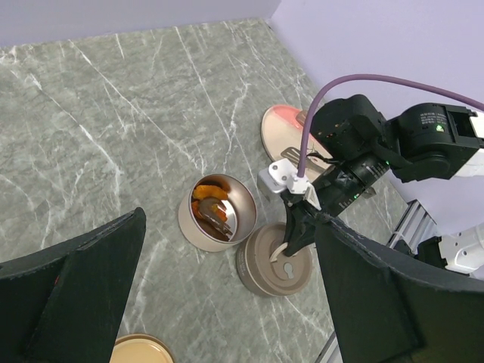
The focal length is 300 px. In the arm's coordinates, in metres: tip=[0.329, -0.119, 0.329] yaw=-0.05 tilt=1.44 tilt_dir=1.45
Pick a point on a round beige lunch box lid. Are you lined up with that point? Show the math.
Round beige lunch box lid: at (283, 277)
Going straight down, the gripper lands at: (127, 304)
Gap right in the picture ≈ 0.215 m
Gap up in the picture ≈ 0.050 m
Picture right, in the arm's axes = (cos(yaw), sin(yaw)) = (cos(-0.05), sin(-0.05)) = (0.999, -0.050)
Picture up, in the arm's axes = (-sin(yaw), cos(yaw)) = (0.050, 0.999)
Move = gap right × picture right + gap up × picture up = 0.215 × (0.999, -0.050) + 0.050 × (0.050, 0.999) = (0.217, 0.039) m
Target = tip + move = (0.329, -0.119) + (0.217, 0.039) = (0.546, -0.080) m
Distance to move = √(0.217² + 0.039²) = 0.220 m
Lined up (within 0.02 m)? 0.220 ≥ 0.02, so no
